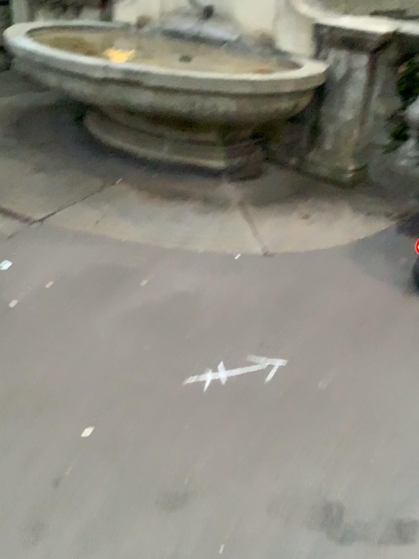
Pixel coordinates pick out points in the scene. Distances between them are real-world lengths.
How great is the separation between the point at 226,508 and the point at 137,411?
491 mm

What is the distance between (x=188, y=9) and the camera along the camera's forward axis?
185 inches

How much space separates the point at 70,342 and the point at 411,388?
139 cm

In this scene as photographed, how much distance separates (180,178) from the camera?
13.6ft

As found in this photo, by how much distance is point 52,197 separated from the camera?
3745 millimetres

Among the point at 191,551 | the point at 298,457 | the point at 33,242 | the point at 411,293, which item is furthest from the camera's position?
the point at 33,242

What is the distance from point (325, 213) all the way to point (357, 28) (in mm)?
1183

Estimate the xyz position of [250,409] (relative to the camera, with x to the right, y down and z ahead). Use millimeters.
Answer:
(150, 474, 2083)

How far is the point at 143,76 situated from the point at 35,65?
94 cm

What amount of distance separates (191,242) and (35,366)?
4.35 ft

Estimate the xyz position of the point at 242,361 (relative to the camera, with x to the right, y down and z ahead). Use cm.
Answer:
(14, 33, 233)

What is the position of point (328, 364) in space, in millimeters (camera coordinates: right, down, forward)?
(494, 350, 2367)

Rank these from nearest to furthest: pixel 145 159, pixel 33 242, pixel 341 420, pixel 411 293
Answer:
pixel 341 420 < pixel 411 293 < pixel 33 242 < pixel 145 159

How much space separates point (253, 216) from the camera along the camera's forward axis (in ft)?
12.0

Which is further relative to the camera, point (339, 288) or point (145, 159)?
point (145, 159)

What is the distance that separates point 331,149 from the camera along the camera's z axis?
4123 mm

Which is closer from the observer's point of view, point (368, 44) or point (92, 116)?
point (368, 44)

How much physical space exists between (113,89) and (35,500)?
2.68 meters

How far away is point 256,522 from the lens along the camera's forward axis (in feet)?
5.44

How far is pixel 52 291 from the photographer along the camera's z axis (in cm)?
271

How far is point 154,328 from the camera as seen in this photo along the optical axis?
8.18ft

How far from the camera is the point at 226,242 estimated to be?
3301 mm

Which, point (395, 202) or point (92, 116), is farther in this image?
point (92, 116)
